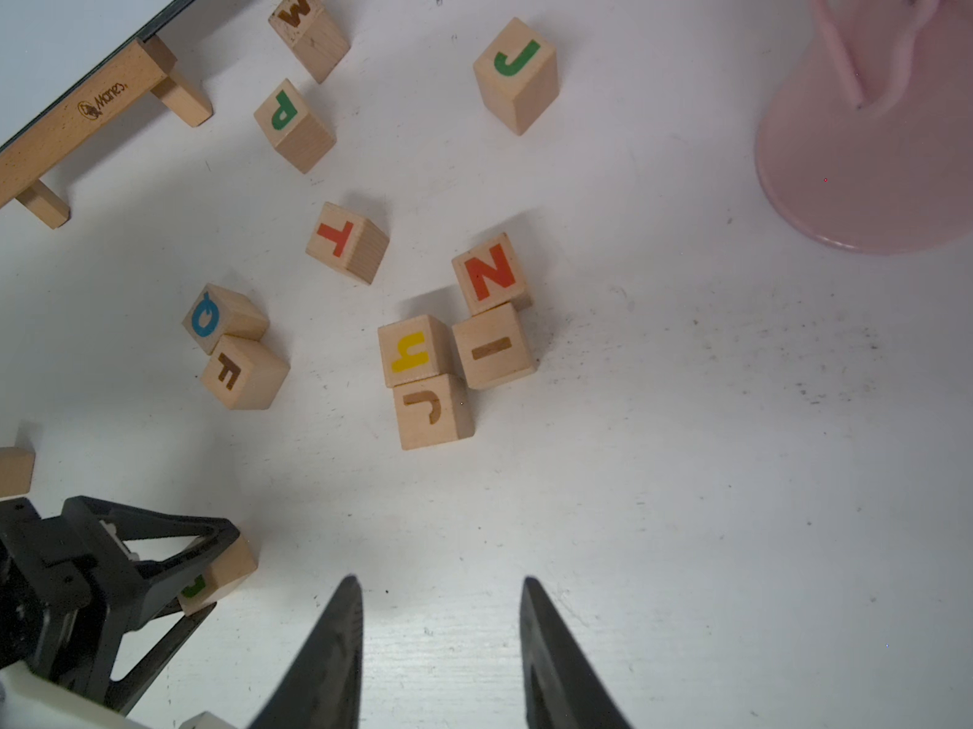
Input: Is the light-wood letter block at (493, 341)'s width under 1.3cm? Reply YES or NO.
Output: NO
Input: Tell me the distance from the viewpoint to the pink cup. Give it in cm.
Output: 16.8cm
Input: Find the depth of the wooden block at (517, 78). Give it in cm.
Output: 19.8cm
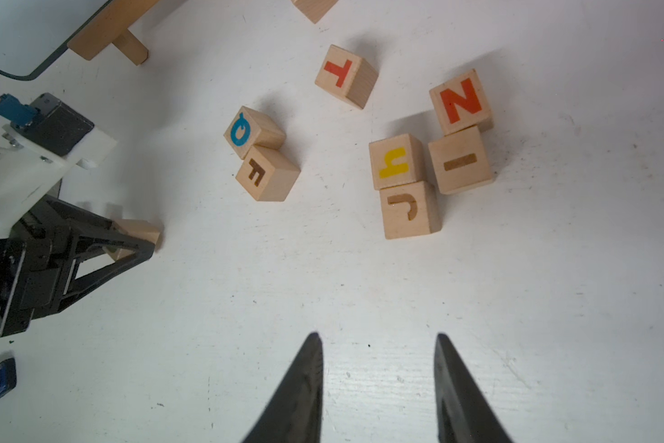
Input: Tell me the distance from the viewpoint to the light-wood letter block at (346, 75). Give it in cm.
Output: 20.9cm
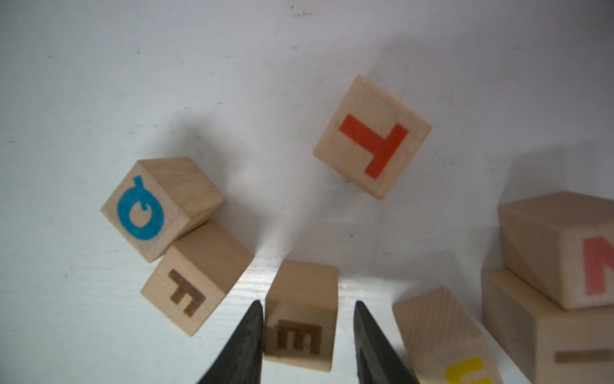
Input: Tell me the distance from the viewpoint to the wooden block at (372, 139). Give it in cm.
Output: 7.3cm
